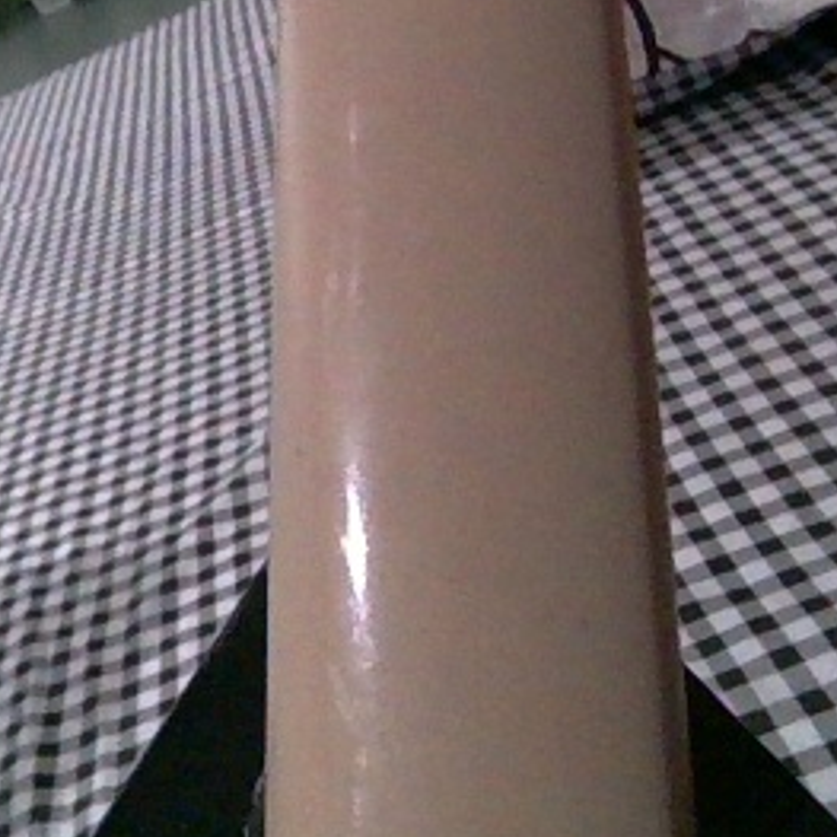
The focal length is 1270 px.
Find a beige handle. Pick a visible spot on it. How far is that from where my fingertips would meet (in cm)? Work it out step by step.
Where the fingertips would meet: at (414, 591), depth ≈ 10.0 cm
Beige handle: at (459, 167), depth ≈ 7.9 cm
Ahead = object depth - fingertip depth = 7.9 - 10.0 = -2.1 cm
Right of the fingertips ≈ 0.1 cm
Down from the fingertips ≈ -3.1 cm
Total distance = sqrt(ahead^2 + right^2 + down^2) = sqrt((-2.1)^2 + 0.1^2 + (-3.1)^2) = 3.7 cm
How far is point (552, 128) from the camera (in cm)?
8.0
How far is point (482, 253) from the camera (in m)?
0.077
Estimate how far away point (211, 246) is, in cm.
101.5
